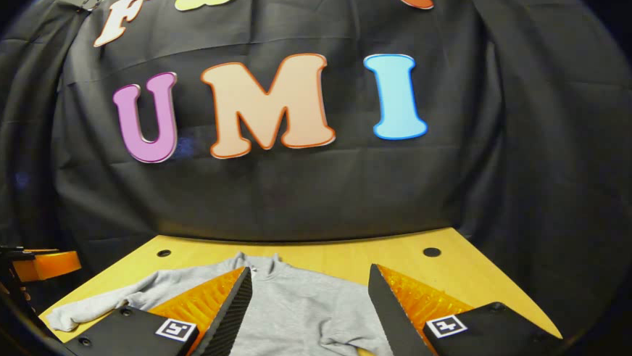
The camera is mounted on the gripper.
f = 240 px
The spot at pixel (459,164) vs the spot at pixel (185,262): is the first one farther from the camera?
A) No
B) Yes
B) Yes
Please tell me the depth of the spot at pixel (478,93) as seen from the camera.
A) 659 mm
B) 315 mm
A) 659 mm
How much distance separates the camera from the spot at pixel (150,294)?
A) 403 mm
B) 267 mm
A) 403 mm
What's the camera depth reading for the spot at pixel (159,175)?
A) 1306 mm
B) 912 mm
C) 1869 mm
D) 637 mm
D) 637 mm
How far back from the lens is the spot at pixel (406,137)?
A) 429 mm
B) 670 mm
B) 670 mm
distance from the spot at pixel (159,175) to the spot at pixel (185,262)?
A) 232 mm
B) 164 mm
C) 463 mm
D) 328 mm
D) 328 mm
